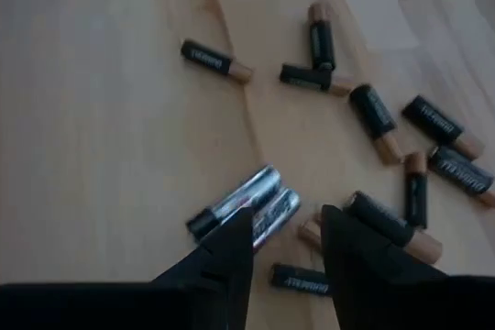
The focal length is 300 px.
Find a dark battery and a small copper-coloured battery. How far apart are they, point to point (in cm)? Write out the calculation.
Dark battery: pixel (321, 35), depth ≈ 18.4 cm
Small copper-coloured battery: pixel (197, 53), depth ≈ 16.8 cm
Difference in the image plane ≈ 7.6 cm
Depth difference = 18.4 − 16.8 = 1.6 cm
Total distance = √(difference in the image plane² + depth difference²) = √(7.6² + 1.6²) = 7.8 cm
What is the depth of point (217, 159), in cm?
15.6
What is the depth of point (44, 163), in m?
0.142
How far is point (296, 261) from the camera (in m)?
0.142
